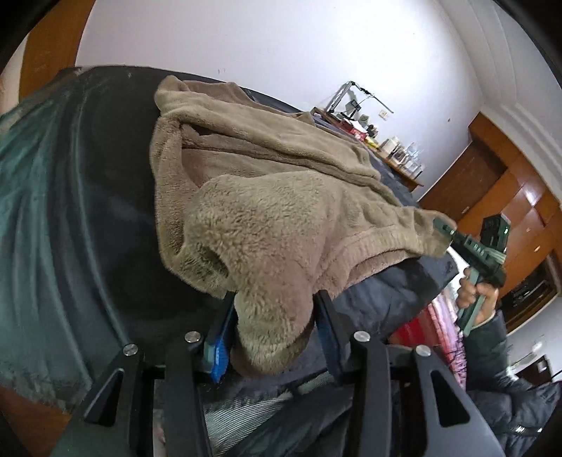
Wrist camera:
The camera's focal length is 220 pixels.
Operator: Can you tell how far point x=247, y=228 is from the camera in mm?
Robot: 100
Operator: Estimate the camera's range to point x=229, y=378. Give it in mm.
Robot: 109
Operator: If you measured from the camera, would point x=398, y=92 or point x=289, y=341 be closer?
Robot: point x=289, y=341
